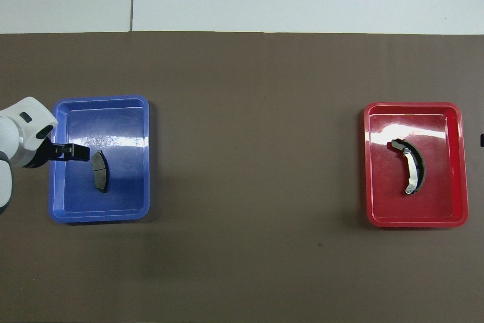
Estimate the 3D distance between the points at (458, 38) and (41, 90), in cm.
118.8
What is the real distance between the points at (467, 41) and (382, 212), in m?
0.55
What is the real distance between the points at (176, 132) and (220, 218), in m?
0.27
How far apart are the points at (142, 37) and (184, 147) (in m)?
0.34
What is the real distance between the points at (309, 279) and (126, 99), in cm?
68.2
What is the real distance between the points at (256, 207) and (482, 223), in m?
0.61
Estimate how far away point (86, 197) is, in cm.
84.5
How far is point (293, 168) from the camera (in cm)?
85.3
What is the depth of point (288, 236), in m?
0.84
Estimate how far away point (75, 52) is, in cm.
89.5
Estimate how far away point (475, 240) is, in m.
0.84
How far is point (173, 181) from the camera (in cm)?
85.2
